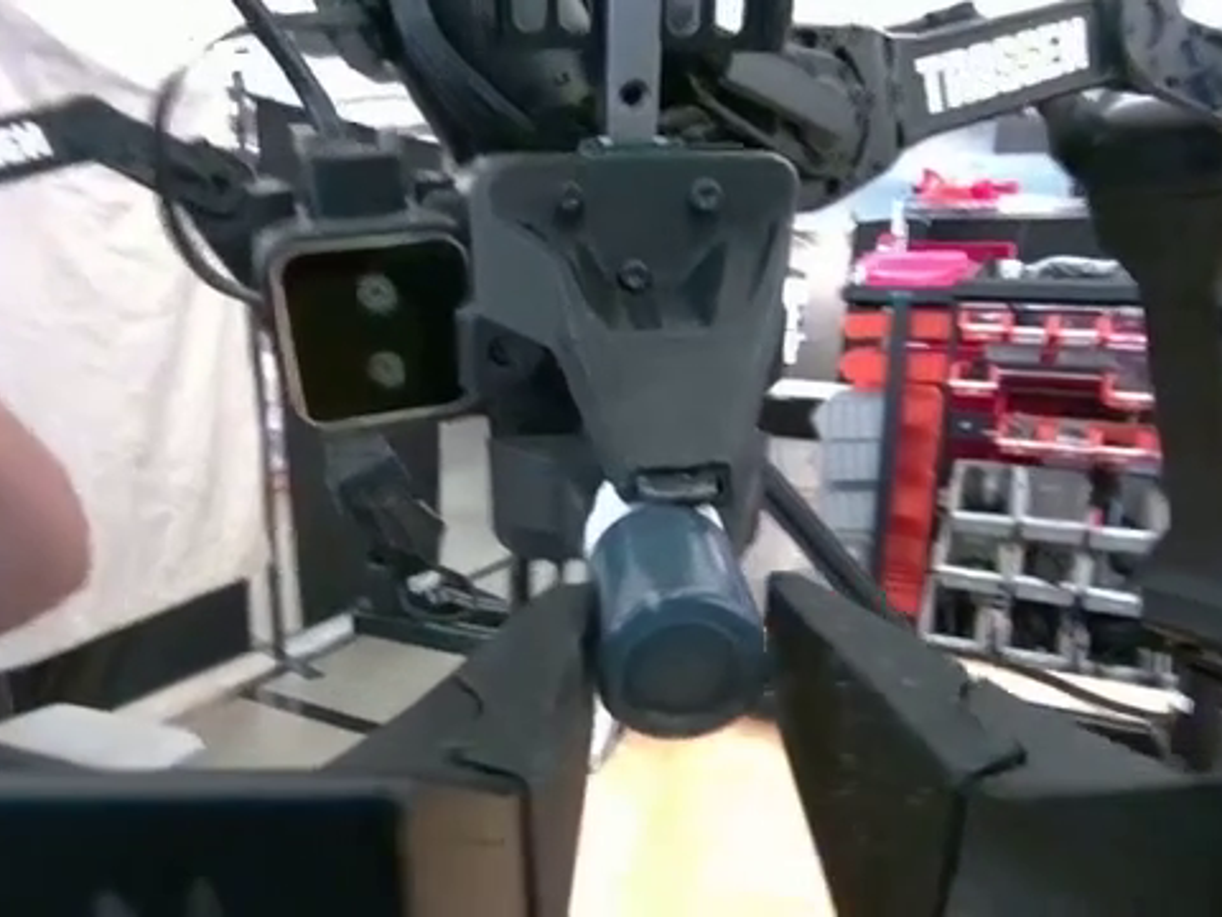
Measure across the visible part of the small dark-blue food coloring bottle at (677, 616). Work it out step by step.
True size ~ 3.1 cm
Edge pixels: (670, 503), (685, 734)
Size in the image = sqrt((685 - 670)**2 + (734 - 503)**2) = 231 px
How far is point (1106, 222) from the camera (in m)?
0.421
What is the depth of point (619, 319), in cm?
13.8
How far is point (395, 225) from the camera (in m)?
0.189
